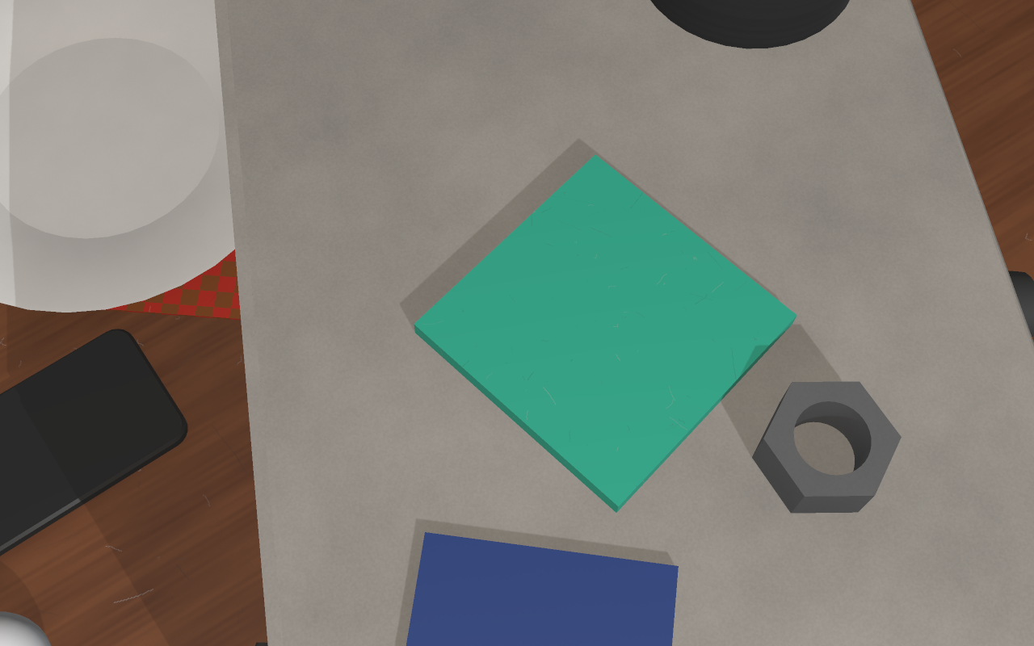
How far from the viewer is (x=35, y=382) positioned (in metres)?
0.63

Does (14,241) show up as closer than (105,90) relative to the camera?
Yes

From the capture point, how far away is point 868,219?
1.240 ft

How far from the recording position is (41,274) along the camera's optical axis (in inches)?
25.36

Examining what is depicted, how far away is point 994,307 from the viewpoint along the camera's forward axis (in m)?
0.37

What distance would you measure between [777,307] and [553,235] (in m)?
0.07

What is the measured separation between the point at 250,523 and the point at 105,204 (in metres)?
0.20

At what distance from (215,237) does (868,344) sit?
39.4 cm

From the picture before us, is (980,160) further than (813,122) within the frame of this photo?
Yes

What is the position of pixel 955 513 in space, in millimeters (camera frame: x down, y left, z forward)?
(52, -120, 341)

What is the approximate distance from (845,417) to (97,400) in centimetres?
41.1

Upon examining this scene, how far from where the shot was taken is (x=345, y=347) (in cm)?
35.9

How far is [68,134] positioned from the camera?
2.256 feet

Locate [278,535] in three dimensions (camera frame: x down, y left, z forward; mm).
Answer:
(58, 65, 336)

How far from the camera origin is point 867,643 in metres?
0.33

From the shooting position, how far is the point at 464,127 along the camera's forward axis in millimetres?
389

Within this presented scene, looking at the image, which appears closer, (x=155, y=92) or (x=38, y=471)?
(x=38, y=471)
